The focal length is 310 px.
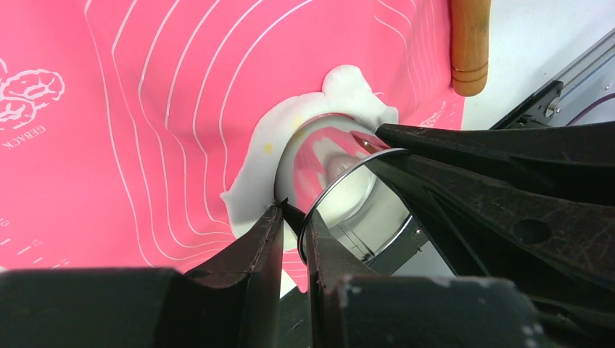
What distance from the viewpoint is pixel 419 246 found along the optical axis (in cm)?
44.1

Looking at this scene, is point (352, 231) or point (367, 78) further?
point (367, 78)

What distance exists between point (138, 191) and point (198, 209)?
0.134 ft

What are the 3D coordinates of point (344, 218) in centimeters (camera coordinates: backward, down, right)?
(-17.0, 2.2, 2.1)

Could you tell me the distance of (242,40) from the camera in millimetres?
174

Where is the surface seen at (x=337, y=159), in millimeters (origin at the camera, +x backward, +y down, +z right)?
(-128, -8, 13)

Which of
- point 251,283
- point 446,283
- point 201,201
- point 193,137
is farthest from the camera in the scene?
point 201,201

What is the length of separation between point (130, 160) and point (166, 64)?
57 mm

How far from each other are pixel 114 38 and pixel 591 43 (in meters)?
0.569

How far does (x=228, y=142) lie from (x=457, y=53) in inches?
8.38

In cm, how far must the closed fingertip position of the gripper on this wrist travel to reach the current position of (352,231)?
4.1

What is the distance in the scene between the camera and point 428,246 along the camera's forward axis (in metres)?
0.459

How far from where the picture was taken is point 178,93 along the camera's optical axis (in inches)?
6.66

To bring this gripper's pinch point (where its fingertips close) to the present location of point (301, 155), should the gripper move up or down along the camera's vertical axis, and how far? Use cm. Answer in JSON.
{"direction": "up", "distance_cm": 2.7}

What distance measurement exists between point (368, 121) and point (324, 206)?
47 mm

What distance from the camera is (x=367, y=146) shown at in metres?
0.136

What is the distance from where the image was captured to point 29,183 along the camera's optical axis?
0.499 feet

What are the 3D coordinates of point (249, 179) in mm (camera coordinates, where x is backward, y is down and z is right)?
(-138, 1, -25)

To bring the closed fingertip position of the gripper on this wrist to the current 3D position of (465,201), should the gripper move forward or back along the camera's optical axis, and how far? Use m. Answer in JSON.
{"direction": "back", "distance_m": 0.041}

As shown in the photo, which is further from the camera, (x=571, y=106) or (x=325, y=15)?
(x=571, y=106)

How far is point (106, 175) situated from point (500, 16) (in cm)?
34.8

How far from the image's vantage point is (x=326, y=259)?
0.276 feet

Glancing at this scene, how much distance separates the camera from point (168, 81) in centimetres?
16.4

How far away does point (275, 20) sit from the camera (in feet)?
0.583

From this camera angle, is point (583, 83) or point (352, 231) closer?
point (352, 231)

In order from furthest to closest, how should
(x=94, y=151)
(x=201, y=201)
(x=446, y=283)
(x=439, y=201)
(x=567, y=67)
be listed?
(x=567, y=67) > (x=201, y=201) > (x=94, y=151) > (x=439, y=201) > (x=446, y=283)

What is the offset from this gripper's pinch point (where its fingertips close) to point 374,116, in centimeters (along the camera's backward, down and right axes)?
(-0.3, -4.7, 3.9)
